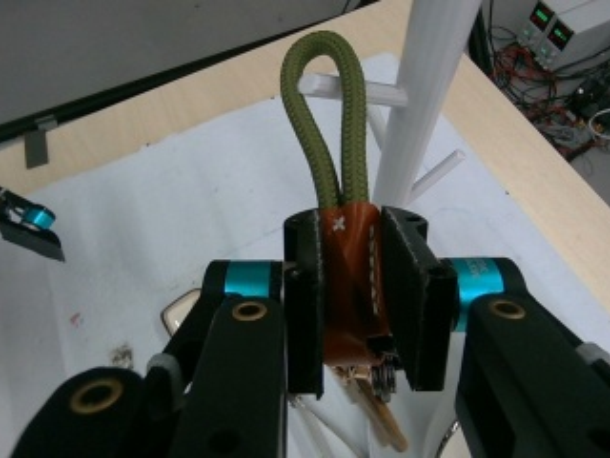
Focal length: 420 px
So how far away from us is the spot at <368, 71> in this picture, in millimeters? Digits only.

418

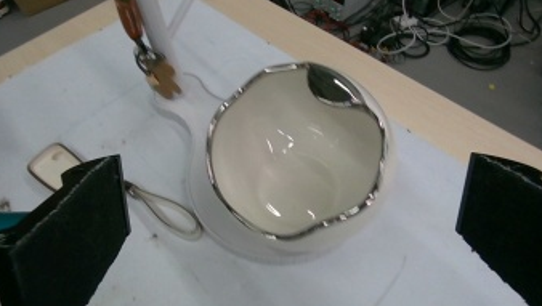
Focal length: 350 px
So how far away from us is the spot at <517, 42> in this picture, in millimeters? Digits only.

1359

